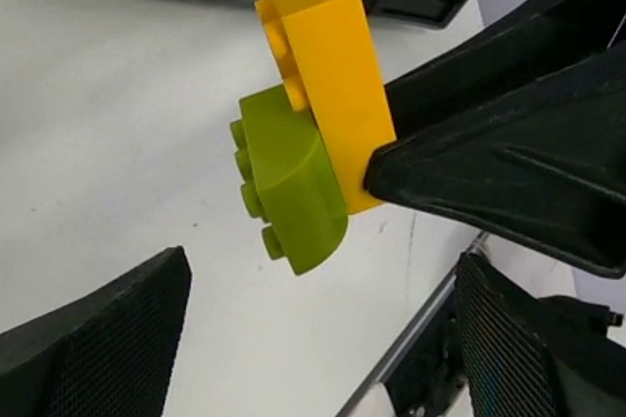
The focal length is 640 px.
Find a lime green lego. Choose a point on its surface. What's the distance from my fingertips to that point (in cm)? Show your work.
Where the fingertips would meet: pixel (318, 262), depth: about 14.9 cm
Lime green lego: pixel (290, 189), depth: about 15.4 cm
Forward = object depth - fingertip depth = 15.4 - 14.9 = 0.5 cm
Right of the fingertips: about -0.7 cm
Down from the fingertips: about -1.7 cm
Distance = sqrt(forward^2 + right^2 + down^2) = sqrt(0.5^2 + (-0.7)^2 + (-1.7)^2) = 1.9 cm
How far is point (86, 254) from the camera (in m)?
0.317
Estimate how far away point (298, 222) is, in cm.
16.0
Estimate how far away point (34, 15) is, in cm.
30.0
